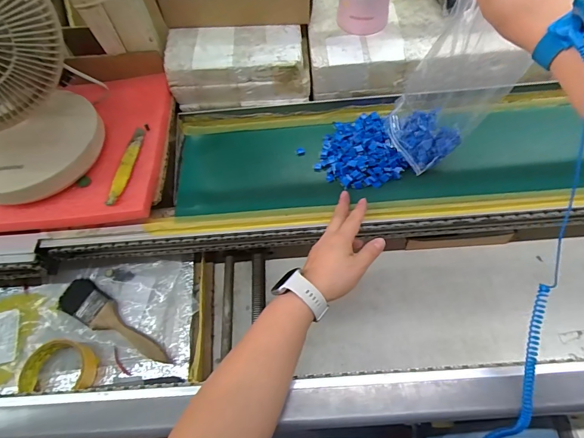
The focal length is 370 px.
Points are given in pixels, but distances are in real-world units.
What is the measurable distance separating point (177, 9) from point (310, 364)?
1.874 ft

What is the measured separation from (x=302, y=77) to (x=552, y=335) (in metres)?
0.526

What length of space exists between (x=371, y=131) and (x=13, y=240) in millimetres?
515

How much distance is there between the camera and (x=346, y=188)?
51.6cm

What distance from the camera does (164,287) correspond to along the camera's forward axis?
1.829 feet

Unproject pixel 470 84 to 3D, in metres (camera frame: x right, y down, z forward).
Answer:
(0.281, -0.211, 0.580)

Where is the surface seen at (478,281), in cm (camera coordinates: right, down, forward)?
(27.9, 9.4, 55.1)

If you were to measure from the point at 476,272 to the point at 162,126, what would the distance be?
0.524 meters

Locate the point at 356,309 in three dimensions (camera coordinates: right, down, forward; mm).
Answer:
(97, 135, 555)

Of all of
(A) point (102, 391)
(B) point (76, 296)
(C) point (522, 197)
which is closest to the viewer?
(A) point (102, 391)

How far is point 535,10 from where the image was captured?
29.6 centimetres

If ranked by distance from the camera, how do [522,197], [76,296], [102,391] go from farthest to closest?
[76,296] > [522,197] > [102,391]

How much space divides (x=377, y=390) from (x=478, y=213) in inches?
10.51

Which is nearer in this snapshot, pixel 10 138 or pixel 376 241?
pixel 376 241

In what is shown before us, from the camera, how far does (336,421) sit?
0.389 meters

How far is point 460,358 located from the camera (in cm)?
50.8

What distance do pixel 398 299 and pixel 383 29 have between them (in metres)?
0.423

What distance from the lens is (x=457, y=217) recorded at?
0.499 metres

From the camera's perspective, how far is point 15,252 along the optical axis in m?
0.501

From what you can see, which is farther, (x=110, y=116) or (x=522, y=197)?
(x=110, y=116)

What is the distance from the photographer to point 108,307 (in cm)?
54.7

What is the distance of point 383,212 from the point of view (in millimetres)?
503
